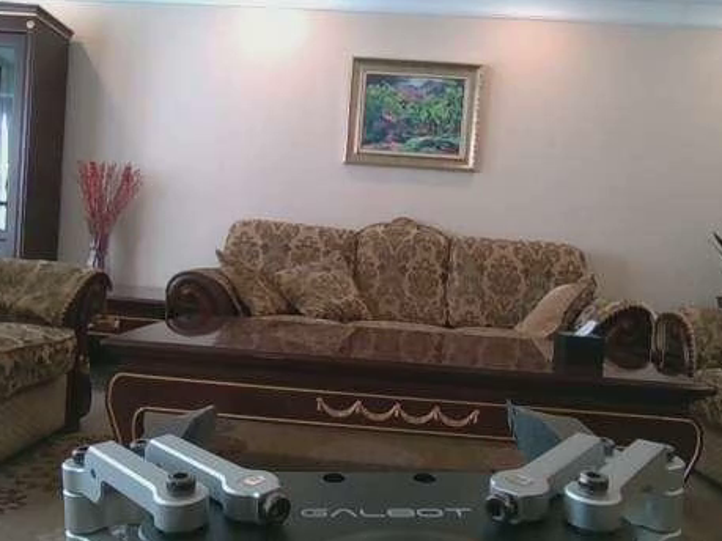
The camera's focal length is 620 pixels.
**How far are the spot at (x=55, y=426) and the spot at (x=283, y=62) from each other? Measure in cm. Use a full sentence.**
The segment joining the spot at (x=55, y=426) and the spot at (x=283, y=62) has a length of 249.4 centimetres.

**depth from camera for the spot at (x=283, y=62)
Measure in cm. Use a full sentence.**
The distance from the camera to the spot at (x=283, y=62) is 377.0 centimetres.

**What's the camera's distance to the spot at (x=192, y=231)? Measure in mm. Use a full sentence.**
The spot at (x=192, y=231) lies at roughly 3813 millimetres from the camera.

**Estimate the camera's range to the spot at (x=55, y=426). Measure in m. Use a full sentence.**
The spot at (x=55, y=426) appears at a camera distance of 2.264 metres.

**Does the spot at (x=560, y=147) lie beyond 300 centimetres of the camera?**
Yes

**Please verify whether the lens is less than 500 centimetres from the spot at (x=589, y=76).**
Yes

